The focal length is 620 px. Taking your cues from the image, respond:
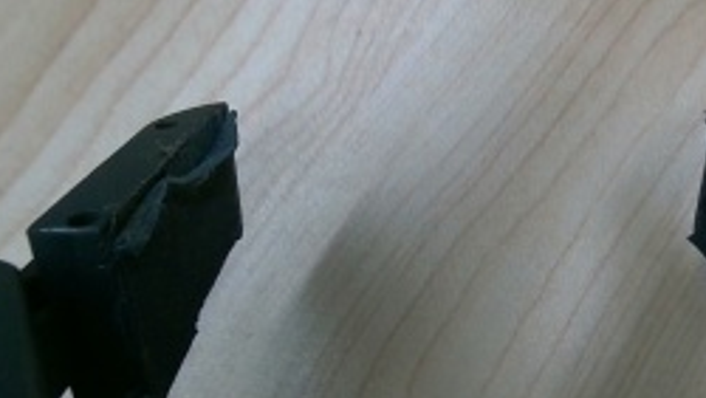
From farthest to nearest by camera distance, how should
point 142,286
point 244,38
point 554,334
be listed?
point 244,38
point 554,334
point 142,286

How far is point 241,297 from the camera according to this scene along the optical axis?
125mm

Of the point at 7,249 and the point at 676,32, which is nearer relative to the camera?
the point at 676,32

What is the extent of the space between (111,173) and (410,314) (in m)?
0.059

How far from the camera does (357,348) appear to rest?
0.117 metres

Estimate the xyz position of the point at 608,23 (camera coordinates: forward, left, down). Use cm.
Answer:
(12.0, -5.3, -3.6)

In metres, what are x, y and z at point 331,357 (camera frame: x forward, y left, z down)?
(0.118, 0.003, 0.029)

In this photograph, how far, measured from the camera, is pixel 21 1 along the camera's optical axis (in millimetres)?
157

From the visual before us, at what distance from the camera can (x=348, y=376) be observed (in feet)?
0.381

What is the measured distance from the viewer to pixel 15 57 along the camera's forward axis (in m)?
0.152

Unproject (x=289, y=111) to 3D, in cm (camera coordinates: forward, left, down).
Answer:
(13.3, 1.3, -1.9)

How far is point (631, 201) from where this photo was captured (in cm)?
11.1

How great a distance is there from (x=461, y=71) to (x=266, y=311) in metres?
0.062

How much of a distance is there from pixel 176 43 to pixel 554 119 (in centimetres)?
8.7

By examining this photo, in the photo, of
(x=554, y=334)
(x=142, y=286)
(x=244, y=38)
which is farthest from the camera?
(x=244, y=38)

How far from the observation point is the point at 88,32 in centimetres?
15.0

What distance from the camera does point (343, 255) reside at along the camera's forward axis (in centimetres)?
12.2

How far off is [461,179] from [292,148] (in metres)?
0.036

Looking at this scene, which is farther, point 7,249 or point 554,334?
point 7,249

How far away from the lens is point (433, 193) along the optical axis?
0.121m
